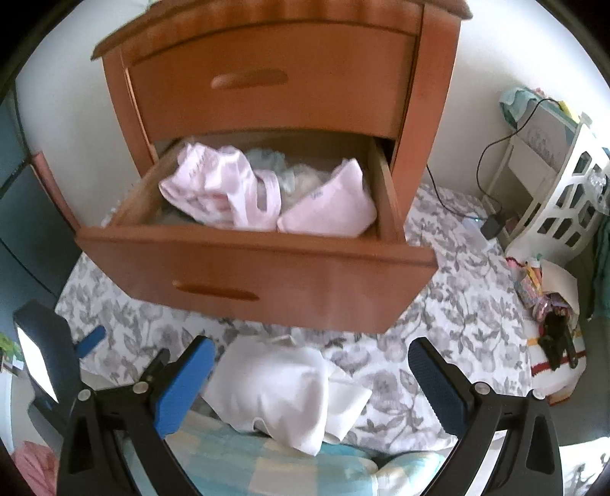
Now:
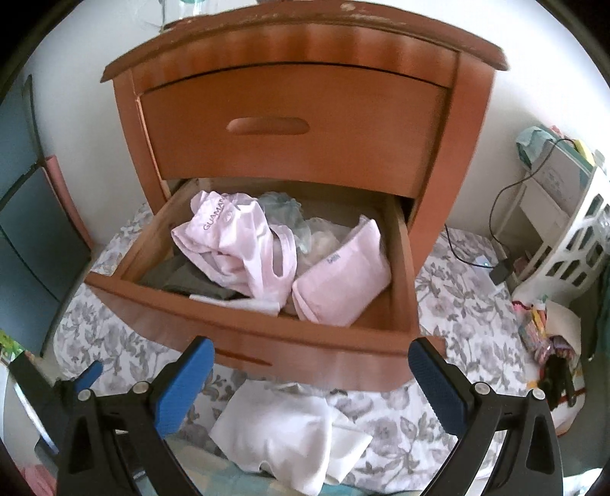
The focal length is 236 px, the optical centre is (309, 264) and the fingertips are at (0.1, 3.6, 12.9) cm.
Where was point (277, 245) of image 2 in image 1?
[261, 187]
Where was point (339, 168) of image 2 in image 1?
[317, 112]
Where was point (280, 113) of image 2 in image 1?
[260, 67]
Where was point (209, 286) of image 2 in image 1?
[194, 225]
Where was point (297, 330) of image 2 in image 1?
[284, 242]
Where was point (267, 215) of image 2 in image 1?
[251, 164]
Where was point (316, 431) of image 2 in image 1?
[311, 383]
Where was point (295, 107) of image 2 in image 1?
[274, 61]
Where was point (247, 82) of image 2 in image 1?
[229, 43]
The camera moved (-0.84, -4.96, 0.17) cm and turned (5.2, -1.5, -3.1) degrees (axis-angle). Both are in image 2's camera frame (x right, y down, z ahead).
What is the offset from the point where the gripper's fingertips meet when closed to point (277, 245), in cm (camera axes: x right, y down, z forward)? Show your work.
Same point in image 1: (261, 187)
Lens distortion: too large to triangulate
Depth ≈ 28.0 cm
Right of the camera = (x − centre x) × depth ÷ focal length = (277 − 309) × 28.0 ÷ 236 = -3.8 cm
Down from the camera = (y − centre y) × depth ÷ focal length = (245 − 264) × 28.0 ÷ 236 = -2.3 cm
Offset = (right, down, depth) − fingertips = (-3.8, -2.3, 28.0) − (0.1, 3.6, 12.9) = (-3.9, -5.9, 15.1) cm
Between the fingers? no
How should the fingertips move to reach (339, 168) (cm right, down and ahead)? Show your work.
Same point in image 1: (317, 112)
Lens distortion: too large to triangulate
Depth ≈ 26.7 cm
Right of the camera ≈ 3.6 cm
Down from the camera ≈ -11.7 cm
Offset = (right, down, depth) − fingertips = (3.6, -11.7, 26.7) − (0.1, 3.6, 12.9) = (3.5, -15.3, 13.8) cm
Between the fingers? no
